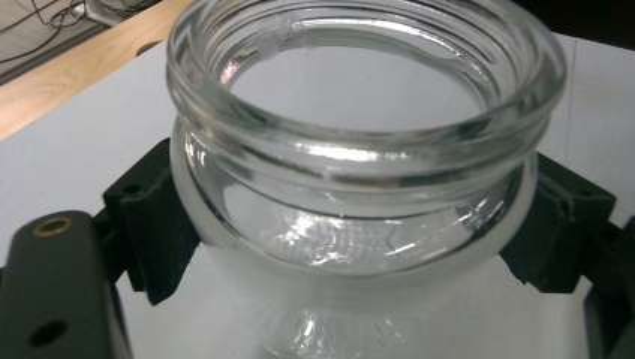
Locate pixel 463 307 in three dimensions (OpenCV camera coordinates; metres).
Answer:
(0.084, 0.073, 0.186)

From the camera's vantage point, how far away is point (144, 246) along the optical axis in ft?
0.246

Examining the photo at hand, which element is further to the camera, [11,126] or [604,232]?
[11,126]

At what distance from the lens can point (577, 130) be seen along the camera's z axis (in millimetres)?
276

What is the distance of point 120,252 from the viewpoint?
75mm

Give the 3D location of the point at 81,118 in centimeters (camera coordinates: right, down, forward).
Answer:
(-19.5, -5.0, 26.6)

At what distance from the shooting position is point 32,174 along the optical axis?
22.9cm

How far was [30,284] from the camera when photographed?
0.178ft

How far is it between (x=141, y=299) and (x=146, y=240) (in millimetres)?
133

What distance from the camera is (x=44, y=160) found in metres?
0.237

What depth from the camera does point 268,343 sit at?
16.5cm

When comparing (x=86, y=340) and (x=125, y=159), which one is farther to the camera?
(x=125, y=159)

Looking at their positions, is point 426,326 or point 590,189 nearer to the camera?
point 590,189

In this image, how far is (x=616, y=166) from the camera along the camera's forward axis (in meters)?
0.255

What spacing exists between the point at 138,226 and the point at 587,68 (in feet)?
1.405

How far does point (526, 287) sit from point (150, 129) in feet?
0.951

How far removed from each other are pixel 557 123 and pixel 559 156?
1.64 inches

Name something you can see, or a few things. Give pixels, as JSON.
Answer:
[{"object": "jar", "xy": [360, 172]}]
